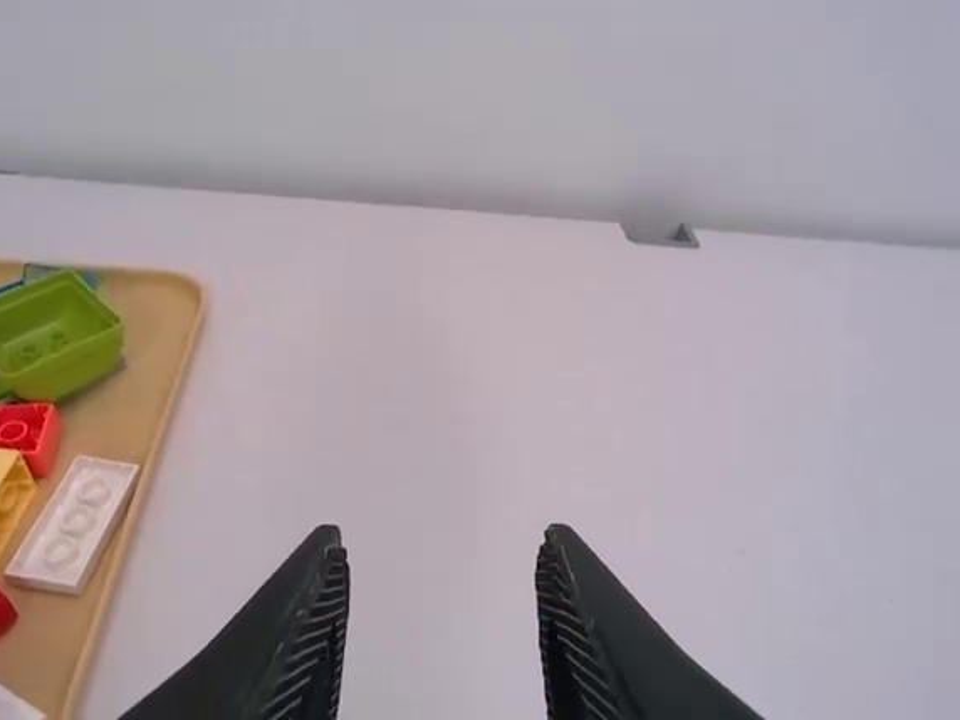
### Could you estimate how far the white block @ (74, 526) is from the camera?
Approx. 30.7 cm.

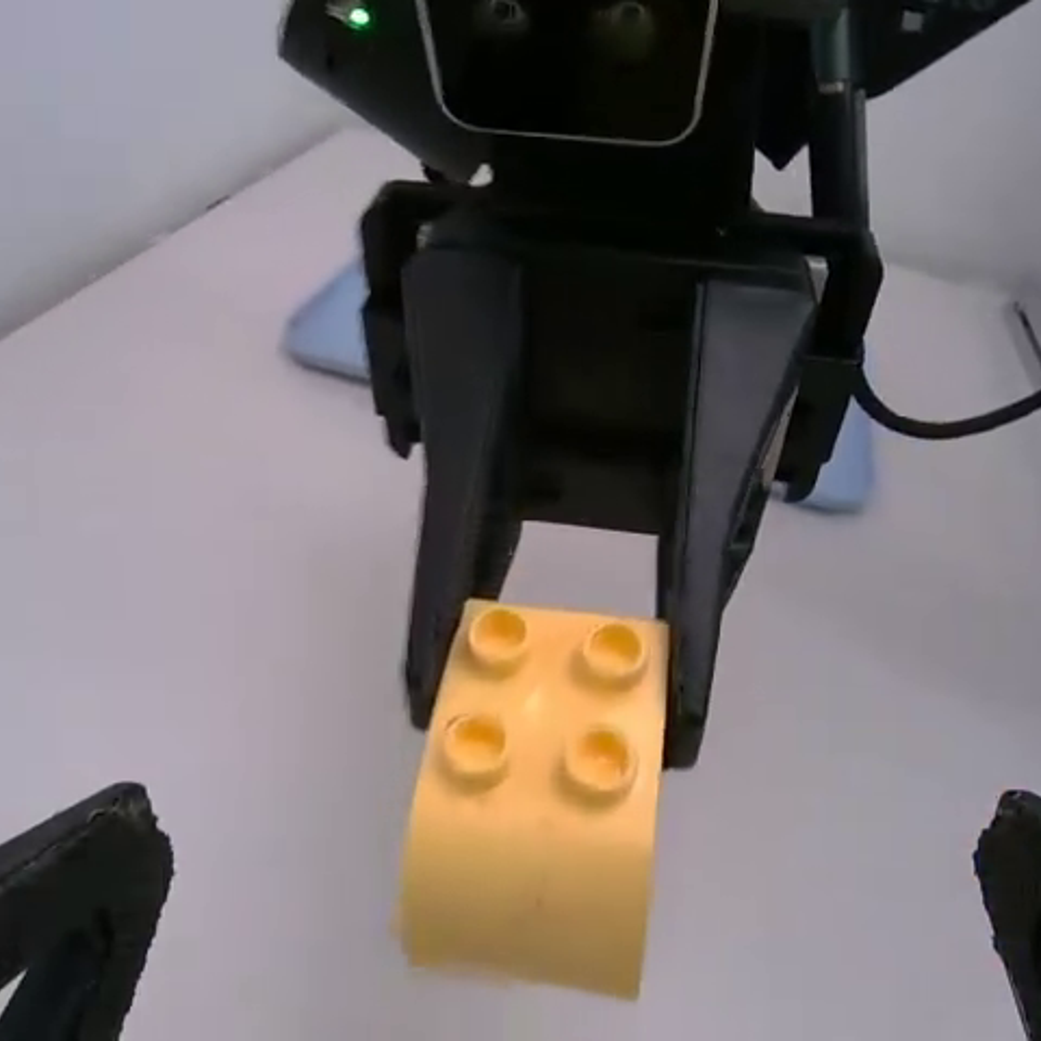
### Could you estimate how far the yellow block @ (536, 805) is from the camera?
Approx. 10.4 cm.

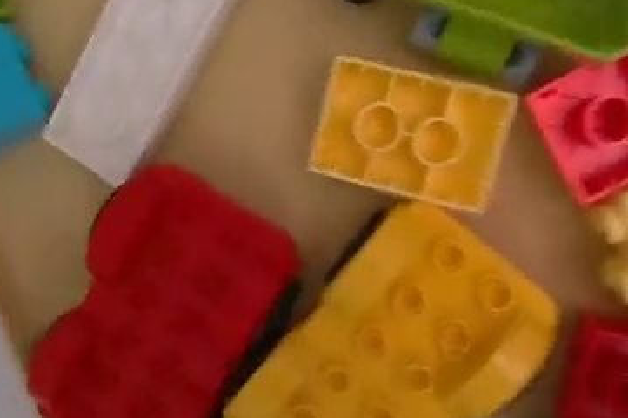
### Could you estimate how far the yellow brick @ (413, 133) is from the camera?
Approx. 18.2 cm.

